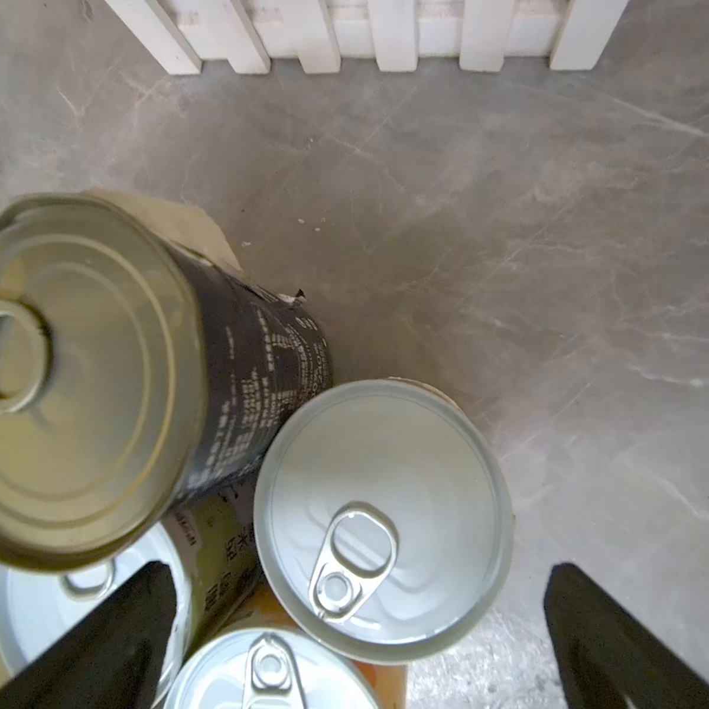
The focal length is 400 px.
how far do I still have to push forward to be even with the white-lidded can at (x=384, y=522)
2.2 centimeters.
